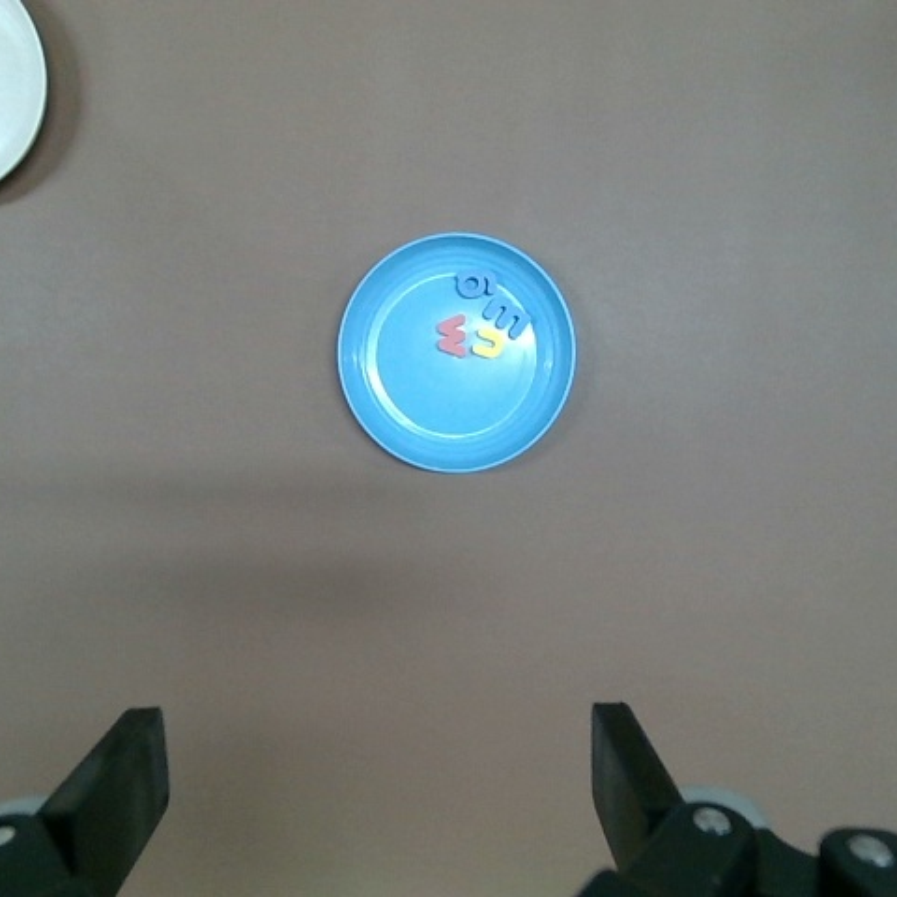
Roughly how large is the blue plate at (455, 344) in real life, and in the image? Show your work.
True size ≈ 19.7 cm
Opposite edges: (456, 234), (456, 471)
Apparent size = 471 - 234 = 237 px
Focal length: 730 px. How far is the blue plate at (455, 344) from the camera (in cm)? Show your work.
Distance from the camera = focal length × true size / apparent size = 730 × 19.7 / 237 = 60.7 cm
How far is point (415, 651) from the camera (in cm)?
64.6
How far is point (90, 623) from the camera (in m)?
0.66
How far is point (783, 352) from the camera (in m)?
0.61
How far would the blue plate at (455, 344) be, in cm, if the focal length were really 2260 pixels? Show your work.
Distance from the camera = focal length × true size / apparent size = 2260 × 19.7 / 237 = 187.9 cm
